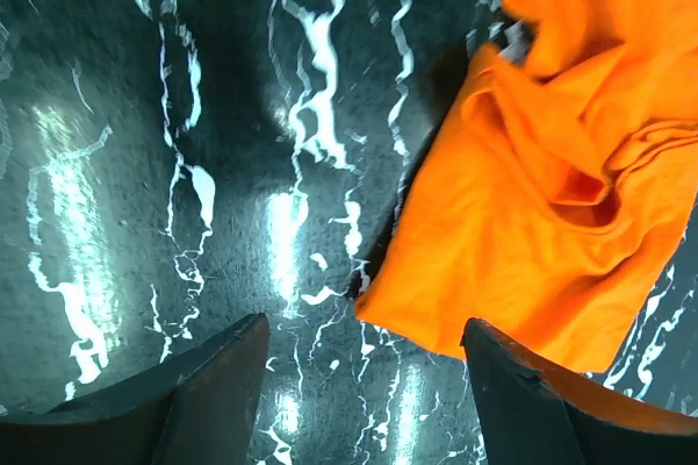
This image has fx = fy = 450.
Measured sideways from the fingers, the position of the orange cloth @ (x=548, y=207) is 8.8 cm to the right.
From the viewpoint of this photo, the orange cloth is 22.3 cm away.
